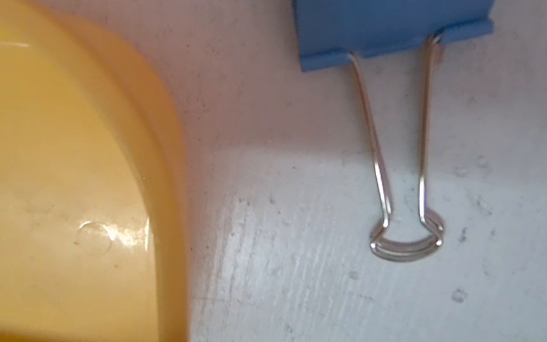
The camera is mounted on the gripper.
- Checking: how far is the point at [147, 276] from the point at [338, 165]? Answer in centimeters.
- 7.4cm
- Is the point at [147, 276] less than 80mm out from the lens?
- No.
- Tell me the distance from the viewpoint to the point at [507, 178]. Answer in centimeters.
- About 15.0cm.
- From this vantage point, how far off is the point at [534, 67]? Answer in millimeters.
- It's roughly 138mm from the lens.
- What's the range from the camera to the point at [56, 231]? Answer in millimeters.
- Around 145mm.
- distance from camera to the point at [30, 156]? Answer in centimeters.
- 13.4cm.
